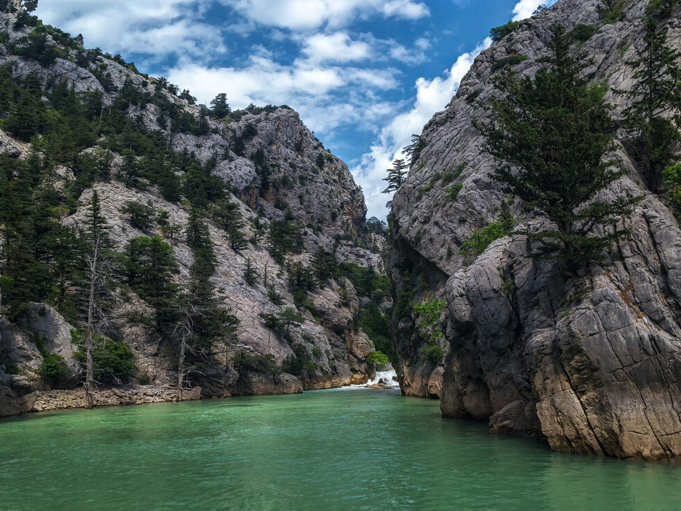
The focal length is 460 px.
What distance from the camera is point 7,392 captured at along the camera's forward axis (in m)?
31.4

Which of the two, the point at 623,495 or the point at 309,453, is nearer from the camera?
the point at 623,495

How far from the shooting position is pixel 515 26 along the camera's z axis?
7134 cm

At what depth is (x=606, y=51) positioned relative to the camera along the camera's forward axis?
42358 mm

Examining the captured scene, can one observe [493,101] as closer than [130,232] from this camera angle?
Yes

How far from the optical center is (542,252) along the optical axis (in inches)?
835

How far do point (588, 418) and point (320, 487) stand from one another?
33.6 feet

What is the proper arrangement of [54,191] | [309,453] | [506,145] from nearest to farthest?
[309,453]
[506,145]
[54,191]

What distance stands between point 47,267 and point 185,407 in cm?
1692

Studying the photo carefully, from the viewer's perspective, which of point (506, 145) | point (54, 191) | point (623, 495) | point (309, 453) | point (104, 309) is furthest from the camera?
point (54, 191)

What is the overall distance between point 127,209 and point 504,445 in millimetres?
67634

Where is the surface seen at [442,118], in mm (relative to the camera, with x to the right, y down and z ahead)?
(15464, -21014, 71496)

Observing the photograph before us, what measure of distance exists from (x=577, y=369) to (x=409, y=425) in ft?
40.6

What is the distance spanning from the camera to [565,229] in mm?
20792

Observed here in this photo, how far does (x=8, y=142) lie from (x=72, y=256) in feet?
154

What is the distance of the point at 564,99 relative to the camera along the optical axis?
22.3 metres

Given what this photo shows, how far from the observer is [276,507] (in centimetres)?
1143

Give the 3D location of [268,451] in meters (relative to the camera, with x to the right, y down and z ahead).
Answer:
(-3.06, 8.26, 19.29)

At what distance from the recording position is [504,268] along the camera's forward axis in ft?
80.7

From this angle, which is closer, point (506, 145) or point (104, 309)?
point (506, 145)

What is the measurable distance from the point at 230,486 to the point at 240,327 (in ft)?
176

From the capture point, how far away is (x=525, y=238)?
24.7 m

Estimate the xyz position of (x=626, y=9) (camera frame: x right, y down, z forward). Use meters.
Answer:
(26.96, -23.24, 45.01)
